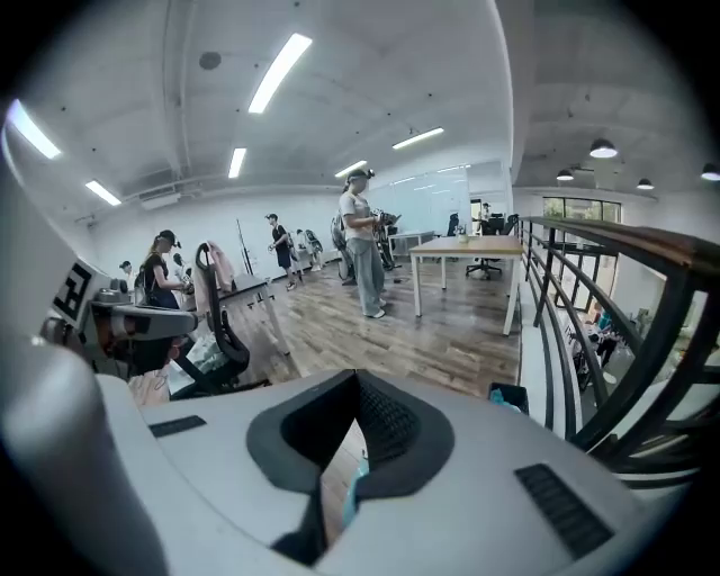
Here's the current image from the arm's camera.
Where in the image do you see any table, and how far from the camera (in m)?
(466, 249), 1.25 m
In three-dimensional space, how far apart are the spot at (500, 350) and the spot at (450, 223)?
3.50 m
